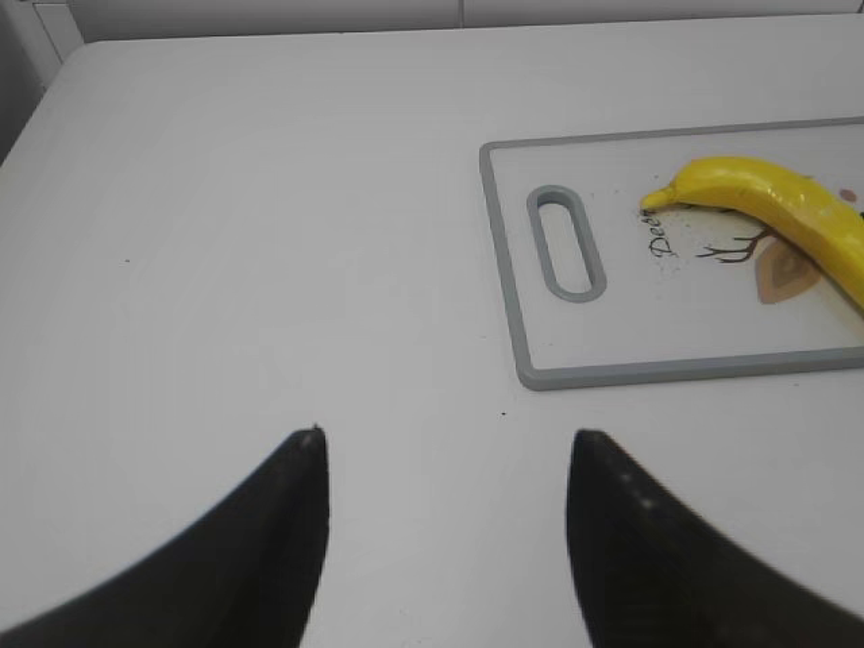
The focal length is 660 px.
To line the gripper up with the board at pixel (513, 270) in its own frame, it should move 4.8 centimetres right and 6.1 centimetres down.
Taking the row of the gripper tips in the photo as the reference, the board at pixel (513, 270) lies above it.
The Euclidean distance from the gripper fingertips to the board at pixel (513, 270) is 33.2 centimetres.
